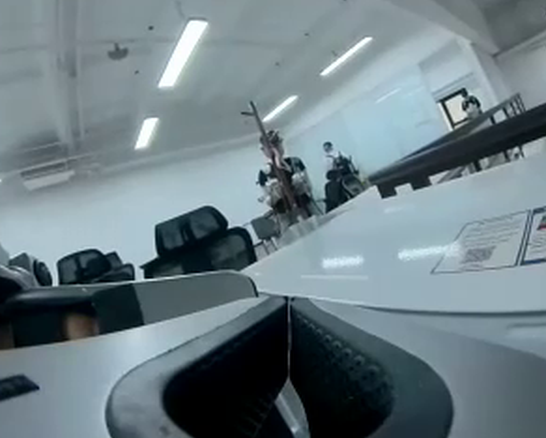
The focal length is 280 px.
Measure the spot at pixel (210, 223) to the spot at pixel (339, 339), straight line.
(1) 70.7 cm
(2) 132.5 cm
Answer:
2
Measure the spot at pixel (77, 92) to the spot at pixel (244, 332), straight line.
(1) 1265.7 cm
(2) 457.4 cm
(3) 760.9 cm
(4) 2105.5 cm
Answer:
2
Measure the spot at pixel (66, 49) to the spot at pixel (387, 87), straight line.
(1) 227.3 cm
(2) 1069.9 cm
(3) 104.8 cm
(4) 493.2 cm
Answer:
4
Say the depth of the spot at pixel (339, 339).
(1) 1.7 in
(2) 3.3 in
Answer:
2
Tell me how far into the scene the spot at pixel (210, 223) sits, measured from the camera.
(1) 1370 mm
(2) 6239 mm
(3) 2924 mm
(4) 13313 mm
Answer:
1
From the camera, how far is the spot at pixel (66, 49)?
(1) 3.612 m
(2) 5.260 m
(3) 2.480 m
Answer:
3
